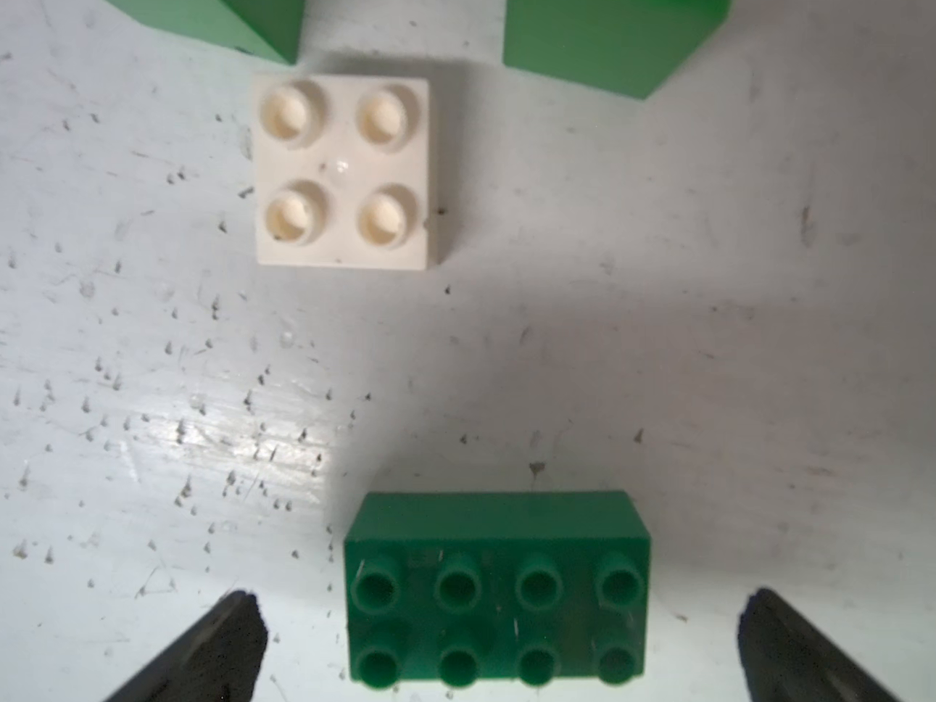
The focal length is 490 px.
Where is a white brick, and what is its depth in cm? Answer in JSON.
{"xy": [345, 171], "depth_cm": 8.9}
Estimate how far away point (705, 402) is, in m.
0.117
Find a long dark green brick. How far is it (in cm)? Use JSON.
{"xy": [497, 590], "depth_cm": 10.0}
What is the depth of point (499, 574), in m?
0.100
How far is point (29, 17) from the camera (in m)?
0.101
